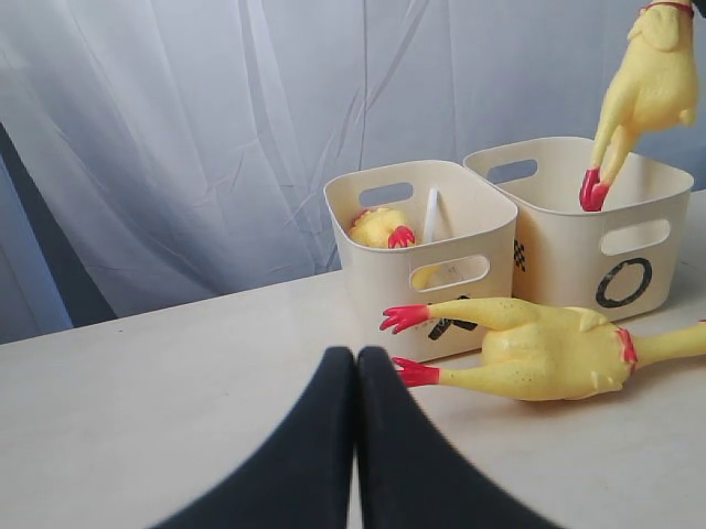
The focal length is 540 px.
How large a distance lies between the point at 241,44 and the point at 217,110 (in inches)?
4.03

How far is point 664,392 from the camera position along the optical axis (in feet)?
1.620

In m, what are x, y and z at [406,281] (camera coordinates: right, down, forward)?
(0.052, 0.039, 0.512)

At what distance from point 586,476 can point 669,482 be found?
0.191 feet

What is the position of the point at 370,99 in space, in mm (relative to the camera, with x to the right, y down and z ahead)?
(29, -216, 836)

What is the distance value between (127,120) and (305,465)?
840mm

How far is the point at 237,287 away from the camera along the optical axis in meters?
0.987

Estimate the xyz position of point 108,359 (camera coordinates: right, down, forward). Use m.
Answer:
(-0.290, 0.143, 0.654)

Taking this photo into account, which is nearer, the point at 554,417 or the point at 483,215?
the point at 554,417

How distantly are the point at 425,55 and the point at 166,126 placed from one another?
404 millimetres

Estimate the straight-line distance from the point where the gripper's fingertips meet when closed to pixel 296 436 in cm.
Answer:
4.1

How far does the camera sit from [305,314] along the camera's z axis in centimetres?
68.9

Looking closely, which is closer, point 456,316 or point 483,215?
point 456,316

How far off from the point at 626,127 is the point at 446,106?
0.358 metres

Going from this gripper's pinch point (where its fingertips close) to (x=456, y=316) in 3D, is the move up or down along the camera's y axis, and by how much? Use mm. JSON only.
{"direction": "down", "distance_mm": 37}

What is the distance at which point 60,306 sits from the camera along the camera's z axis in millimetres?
1046

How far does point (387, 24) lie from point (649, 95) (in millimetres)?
396

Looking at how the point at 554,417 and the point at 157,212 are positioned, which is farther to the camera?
the point at 157,212

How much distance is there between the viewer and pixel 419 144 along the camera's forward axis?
0.887 metres

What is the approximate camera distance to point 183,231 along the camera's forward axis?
926mm

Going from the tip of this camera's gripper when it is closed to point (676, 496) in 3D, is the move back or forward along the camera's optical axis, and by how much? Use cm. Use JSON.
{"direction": "forward", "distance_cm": 28.1}

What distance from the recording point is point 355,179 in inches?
28.18

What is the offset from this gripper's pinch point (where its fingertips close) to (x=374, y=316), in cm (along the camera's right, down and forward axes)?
(2.2, 4.7, 43.6)

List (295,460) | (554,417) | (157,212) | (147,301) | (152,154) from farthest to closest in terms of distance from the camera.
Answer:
1. (147,301)
2. (157,212)
3. (152,154)
4. (554,417)
5. (295,460)

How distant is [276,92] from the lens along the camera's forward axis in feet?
2.646

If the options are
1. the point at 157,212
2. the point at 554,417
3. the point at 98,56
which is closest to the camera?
the point at 554,417

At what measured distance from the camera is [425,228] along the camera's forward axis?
2.469ft
